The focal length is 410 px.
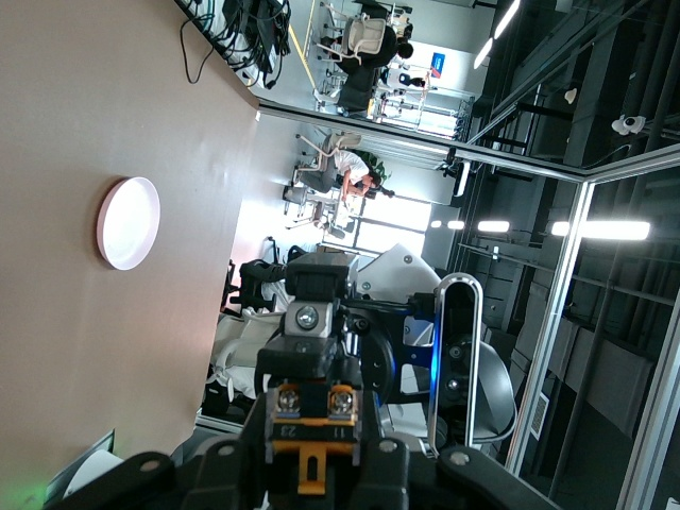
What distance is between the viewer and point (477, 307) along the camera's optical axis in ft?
0.764

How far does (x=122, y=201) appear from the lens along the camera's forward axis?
0.785 meters

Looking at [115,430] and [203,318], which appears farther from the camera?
[203,318]

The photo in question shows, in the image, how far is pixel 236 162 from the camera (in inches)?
55.13

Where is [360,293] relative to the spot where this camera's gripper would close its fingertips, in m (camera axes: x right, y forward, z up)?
(0.023, 0.127, 0.038)

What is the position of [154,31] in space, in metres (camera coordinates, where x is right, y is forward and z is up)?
(-0.362, 0.783, 0.438)

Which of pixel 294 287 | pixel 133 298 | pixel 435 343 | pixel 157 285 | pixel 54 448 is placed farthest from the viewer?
pixel 157 285

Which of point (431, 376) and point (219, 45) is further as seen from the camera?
point (219, 45)

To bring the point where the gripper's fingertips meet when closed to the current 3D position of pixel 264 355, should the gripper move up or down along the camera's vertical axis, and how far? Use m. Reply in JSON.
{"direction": "up", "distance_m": 0.027}

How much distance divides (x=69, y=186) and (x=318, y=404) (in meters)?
0.690

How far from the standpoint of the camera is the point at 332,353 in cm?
15.9

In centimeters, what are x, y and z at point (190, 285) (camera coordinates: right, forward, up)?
(-45.7, 123.1, -7.7)

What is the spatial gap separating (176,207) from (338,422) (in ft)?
3.310

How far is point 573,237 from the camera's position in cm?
148.0

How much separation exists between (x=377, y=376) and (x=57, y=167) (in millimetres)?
618

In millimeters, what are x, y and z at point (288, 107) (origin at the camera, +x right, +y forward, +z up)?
(-197, 1478, 546)

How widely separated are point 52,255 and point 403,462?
0.718 meters

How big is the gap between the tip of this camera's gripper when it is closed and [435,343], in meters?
0.107

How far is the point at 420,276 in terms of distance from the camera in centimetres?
29.2

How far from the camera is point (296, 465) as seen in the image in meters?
0.130

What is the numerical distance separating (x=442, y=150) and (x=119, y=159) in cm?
100.7

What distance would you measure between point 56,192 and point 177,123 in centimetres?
39.3

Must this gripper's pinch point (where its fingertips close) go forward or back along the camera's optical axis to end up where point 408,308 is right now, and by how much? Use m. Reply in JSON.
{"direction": "forward", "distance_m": 0.089}

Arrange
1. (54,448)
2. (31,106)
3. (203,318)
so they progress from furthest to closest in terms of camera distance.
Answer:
(203,318) → (54,448) → (31,106)

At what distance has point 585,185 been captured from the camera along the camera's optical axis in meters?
1.413

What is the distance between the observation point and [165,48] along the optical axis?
832 millimetres

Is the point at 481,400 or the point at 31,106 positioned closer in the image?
the point at 481,400
